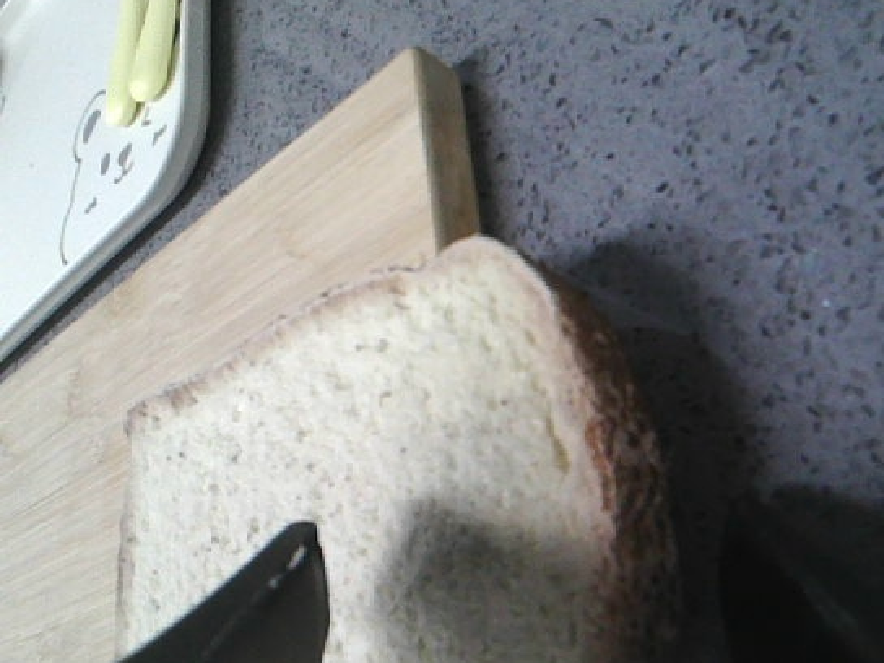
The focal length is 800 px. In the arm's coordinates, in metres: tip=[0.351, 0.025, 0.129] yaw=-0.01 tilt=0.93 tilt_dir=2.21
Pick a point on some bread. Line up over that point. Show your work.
Bread: pixel (442, 413)
Spot straight below the gripper: (535, 573)
Offset right in the picture ≈ -0.019 m
Offset up in the picture ≈ 0.027 m
Picture right, in the arm's axes = (cos(yaw), sin(yaw)) = (cos(-0.01), sin(-0.01)) = (1.000, -0.010)
Picture up, in the arm's axes = (-sin(yaw), cos(yaw)) = (0.010, 1.000)
Move = offset right * picture right + offset up * picture up = -0.019 * (1.000, -0.010) + 0.027 * (0.010, 1.000) = (-0.019, 0.027) m
Target = tip + move = (0.351, 0.025) + (-0.019, 0.027) = (0.332, 0.052) m
Distance to move = sqrt((-0.019)^2 + 0.027^2) = 0.033 m
Already lined up (within 0.02 m)? 0.033 >= 0.02, so no
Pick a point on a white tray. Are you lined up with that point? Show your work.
White tray: pixel (85, 184)
Spot straight below the gripper: (535, 573)
Offset right in the picture ≈ -0.282 m
Offset up in the picture ≈ 0.188 m
Picture right, in the arm's axes = (cos(yaw), sin(yaw)) = (cos(-0.01), sin(-0.01)) = (1.000, -0.010)
Picture up, in the arm's axes = (-sin(yaw), cos(yaw)) = (0.010, 1.000)
Move = offset right * picture right + offset up * picture up = -0.282 * (1.000, -0.010) + 0.188 * (0.010, 1.000) = (-0.280, 0.191) m
Target = tip + move = (0.351, 0.025) + (-0.280, 0.191) = (0.071, 0.216) m
Distance to move = sqrt((-0.280)^2 + 0.191^2) = 0.339 m
Lined up (within 0.02 m)? 0.339 >= 0.02, so no
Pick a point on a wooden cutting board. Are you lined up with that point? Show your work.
Wooden cutting board: pixel (369, 192)
Spot straight below the gripper: (535, 573)
Offset right in the picture ≈ -0.064 m
Offset up in the picture ≈ 0.095 m
Picture right, in the arm's axes = (cos(yaw), sin(yaw)) = (cos(-0.01), sin(-0.01)) = (1.000, -0.010)
Picture up, in the arm's axes = (-sin(yaw), cos(yaw)) = (0.010, 1.000)
Move = offset right * picture right + offset up * picture up = -0.064 * (1.000, -0.010) + 0.095 * (0.010, 1.000) = (-0.063, 0.096) m
Target = tip + move = (0.351, 0.025) + (-0.063, 0.096) = (0.288, 0.121) m
Distance to move = sqrt((-0.063)^2 + 0.096^2) = 0.115 m
Lined up (within 0.02 m)? 0.115 >= 0.02, so no
